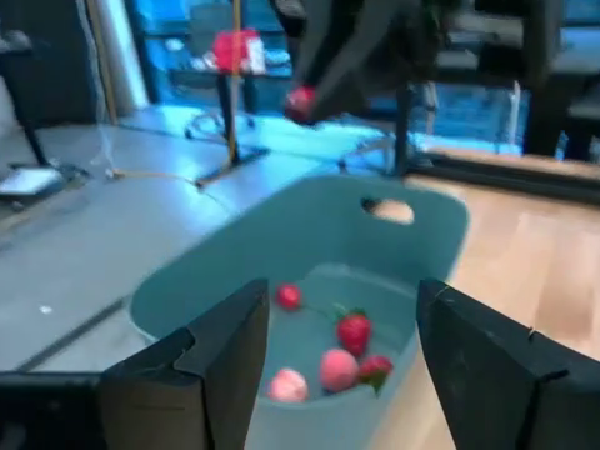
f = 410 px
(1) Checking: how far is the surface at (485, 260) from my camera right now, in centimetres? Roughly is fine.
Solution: roughly 49 centimetres
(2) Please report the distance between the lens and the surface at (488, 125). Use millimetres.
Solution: roughly 2959 millimetres
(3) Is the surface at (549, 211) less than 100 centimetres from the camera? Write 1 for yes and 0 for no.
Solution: 1
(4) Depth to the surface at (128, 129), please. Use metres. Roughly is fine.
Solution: roughly 4.56 metres
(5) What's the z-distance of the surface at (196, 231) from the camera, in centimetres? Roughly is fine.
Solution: roughly 253 centimetres
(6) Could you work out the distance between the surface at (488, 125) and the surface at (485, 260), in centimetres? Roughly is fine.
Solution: roughly 284 centimetres
